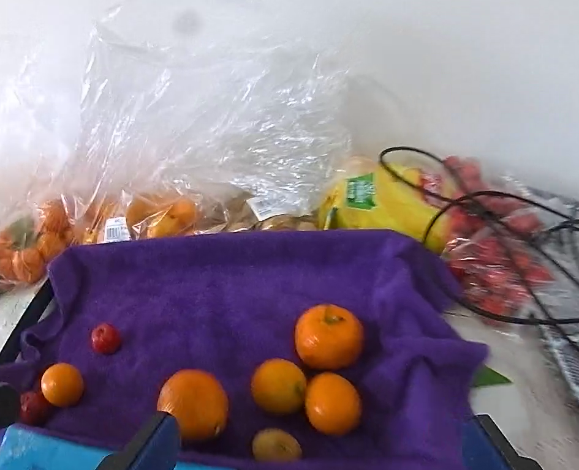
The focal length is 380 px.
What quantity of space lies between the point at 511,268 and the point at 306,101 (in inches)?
8.70

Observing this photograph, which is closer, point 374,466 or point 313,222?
point 374,466

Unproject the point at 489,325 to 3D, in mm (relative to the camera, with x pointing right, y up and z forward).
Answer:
(155, -65, 259)

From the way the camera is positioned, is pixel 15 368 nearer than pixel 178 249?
Yes

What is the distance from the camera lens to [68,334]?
0.291 meters

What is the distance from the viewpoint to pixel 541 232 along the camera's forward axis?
0.290m

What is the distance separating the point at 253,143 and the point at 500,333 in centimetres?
26.6

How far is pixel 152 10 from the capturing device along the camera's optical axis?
1.000 ft

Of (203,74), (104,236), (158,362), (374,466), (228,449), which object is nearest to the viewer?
(374,466)

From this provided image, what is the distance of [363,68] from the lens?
0.372m

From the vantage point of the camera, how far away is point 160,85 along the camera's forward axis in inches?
12.87

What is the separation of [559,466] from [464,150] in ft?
1.129

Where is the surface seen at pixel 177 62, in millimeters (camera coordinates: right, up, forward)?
(-104, 164, 317)

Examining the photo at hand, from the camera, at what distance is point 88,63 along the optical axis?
29.4 cm

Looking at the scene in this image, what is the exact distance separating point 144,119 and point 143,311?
179 millimetres

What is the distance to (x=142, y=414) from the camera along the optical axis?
0.727 ft

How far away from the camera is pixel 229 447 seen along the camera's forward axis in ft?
0.637
